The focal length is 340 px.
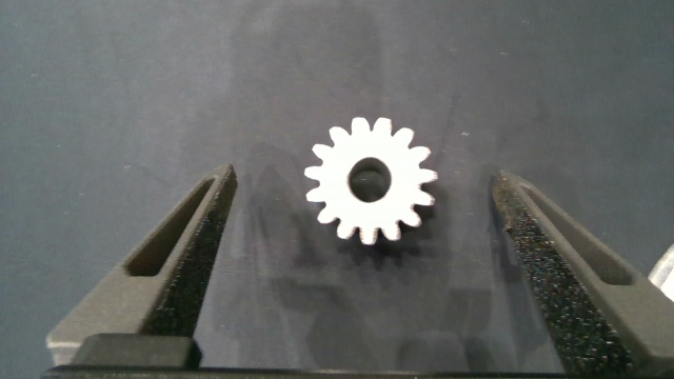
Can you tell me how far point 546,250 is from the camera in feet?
0.296

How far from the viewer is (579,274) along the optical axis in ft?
0.258

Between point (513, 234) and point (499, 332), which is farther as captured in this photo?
point (499, 332)

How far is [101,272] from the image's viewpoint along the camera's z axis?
0.143 m

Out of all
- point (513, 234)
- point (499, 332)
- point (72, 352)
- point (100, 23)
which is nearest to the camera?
point (72, 352)

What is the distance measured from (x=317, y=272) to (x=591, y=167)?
4.51 inches

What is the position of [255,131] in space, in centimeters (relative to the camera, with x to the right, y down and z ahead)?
(-3.4, -2.4, 14.3)

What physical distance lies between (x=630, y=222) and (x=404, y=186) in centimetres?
9.3

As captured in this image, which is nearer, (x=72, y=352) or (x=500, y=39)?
(x=72, y=352)

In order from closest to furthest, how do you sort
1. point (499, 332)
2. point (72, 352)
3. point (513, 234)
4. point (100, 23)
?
1. point (72, 352)
2. point (513, 234)
3. point (499, 332)
4. point (100, 23)

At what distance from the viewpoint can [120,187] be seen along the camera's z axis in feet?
0.477

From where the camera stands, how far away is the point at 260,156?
14.2cm

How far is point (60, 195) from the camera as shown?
0.147 metres

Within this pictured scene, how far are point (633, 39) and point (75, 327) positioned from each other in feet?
0.656

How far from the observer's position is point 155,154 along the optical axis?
5.71 inches

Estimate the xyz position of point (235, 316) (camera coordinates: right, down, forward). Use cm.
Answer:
(-4.1, 5.2, 13.8)

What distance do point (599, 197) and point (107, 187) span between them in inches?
7.89

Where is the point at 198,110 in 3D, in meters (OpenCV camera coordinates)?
(-0.059, -0.034, 0.145)

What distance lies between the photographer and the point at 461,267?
0.133 m

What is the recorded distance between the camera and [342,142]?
0.114 metres

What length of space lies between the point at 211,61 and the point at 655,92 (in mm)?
179

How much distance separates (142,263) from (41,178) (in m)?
0.109
